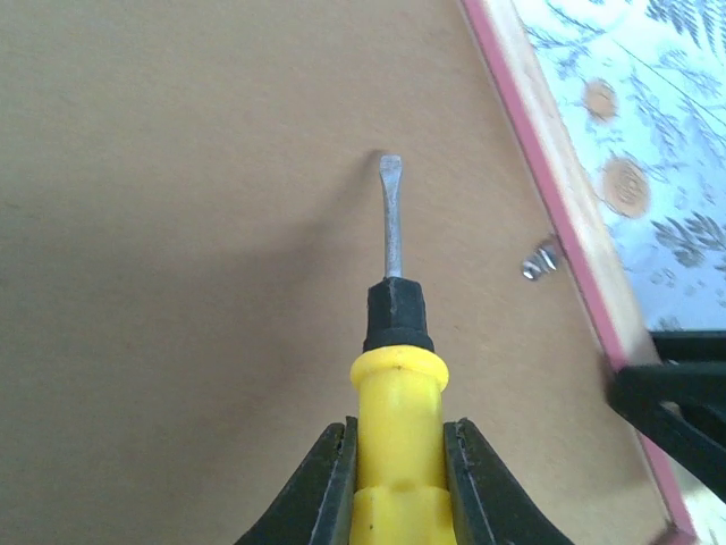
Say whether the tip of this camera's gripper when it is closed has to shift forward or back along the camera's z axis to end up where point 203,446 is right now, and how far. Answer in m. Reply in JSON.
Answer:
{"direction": "forward", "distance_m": 0.027}

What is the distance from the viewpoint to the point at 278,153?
5.57 inches

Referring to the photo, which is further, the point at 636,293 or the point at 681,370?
the point at 636,293

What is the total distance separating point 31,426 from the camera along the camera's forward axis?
0.371 feet

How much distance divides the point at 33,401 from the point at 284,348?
57 mm

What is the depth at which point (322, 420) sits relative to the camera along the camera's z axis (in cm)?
13.2

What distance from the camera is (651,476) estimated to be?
0.171 meters

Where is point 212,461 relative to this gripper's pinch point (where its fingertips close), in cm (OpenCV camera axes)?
(-4.4, 1.2, 2.7)

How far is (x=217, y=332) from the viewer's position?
5.03 inches

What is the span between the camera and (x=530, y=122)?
0.561 ft

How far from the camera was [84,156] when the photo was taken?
0.414ft

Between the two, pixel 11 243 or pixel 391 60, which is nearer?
pixel 11 243

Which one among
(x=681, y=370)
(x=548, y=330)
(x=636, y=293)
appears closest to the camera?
(x=681, y=370)

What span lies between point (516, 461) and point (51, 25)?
6.99 inches

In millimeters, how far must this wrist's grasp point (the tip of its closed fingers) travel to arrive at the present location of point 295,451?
43

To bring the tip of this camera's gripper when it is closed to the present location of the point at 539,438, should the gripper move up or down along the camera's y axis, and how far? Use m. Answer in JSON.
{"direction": "down", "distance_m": 0.019}

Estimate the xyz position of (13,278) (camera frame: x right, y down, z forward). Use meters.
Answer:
(-0.080, 0.001, 0.117)

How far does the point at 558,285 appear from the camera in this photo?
16.8 centimetres

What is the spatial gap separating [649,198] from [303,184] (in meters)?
0.155

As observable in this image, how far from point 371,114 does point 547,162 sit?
65mm

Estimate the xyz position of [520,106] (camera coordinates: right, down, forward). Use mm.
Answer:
(56, -59, 172)

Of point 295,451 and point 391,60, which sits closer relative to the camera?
point 295,451

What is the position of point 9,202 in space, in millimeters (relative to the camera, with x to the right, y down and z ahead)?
(-83, -16, 119)

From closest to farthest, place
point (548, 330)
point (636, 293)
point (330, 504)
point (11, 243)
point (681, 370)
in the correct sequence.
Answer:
1. point (330, 504)
2. point (11, 243)
3. point (681, 370)
4. point (548, 330)
5. point (636, 293)

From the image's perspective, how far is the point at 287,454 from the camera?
12.7 centimetres

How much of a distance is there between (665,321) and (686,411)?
4.8cm

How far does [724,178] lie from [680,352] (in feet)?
0.385
